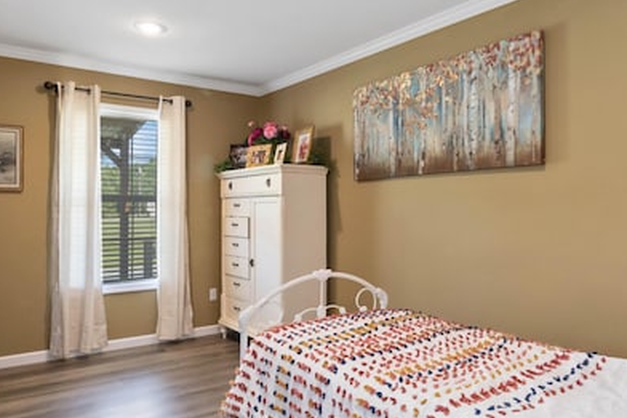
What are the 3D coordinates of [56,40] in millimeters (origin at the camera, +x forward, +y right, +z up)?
(3723, -1898, 1233)

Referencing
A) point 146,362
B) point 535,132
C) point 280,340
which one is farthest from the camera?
point 146,362

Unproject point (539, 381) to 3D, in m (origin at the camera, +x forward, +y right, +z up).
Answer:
(1.72, 0.81, -0.62)

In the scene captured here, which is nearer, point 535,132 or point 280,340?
point 280,340

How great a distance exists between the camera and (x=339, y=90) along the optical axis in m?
4.11

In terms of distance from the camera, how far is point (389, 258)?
3.65 metres

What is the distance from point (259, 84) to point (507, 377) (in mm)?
3967

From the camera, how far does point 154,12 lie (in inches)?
126

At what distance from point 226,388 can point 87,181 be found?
6.85 ft

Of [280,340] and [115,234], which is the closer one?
[280,340]

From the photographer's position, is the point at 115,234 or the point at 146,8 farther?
the point at 115,234

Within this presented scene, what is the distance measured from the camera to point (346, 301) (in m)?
3.97

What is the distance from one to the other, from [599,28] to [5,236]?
4.21m

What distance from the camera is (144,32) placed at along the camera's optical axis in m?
3.55

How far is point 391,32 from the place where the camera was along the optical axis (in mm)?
3563

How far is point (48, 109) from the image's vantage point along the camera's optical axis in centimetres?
404

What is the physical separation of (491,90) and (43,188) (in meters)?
3.45

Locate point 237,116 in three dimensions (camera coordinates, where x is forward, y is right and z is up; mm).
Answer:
(5021, -766, 924)

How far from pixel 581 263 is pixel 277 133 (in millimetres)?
2621

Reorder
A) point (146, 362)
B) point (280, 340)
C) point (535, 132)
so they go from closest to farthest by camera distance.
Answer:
point (280, 340), point (535, 132), point (146, 362)

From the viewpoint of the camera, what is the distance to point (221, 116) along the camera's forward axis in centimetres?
491

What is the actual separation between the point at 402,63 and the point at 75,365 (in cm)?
342

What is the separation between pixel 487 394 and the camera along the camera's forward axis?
1595mm
